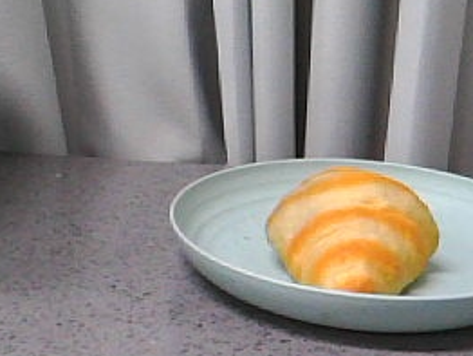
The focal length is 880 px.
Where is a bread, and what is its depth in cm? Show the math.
Location: (351, 228)
Opposite edges: (270, 215), (437, 243)
Span in the image = √((437 - 270)² + (243 - 215)²) = 169 px
True span ≈ 8.4 cm
Depth = focal length · true span / span in the image = 880 · 8.4 / 169 = 43.7 cm
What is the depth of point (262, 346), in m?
0.38
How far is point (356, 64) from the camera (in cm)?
61.3
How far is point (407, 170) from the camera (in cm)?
54.7
